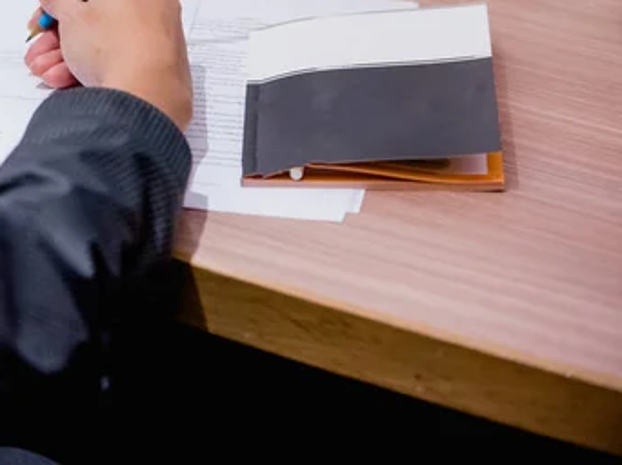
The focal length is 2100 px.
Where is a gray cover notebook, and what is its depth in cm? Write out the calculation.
Pixel: (375, 100)
Endpoints: (246, 106), (495, 95)
Size in pixels = sqrt((495 - 246)**2 + (106 - 95)**2) = 249 px
True size ~ 14.8 cm
Distance from the camera = focal length * true size / size in pixels = 2100 * 14.8 / 249 = 124.8 cm
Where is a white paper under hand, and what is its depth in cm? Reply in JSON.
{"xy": [230, 106], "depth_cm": 128.1}
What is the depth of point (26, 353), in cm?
107.2
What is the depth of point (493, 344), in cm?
111.8
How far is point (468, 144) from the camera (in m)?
1.204
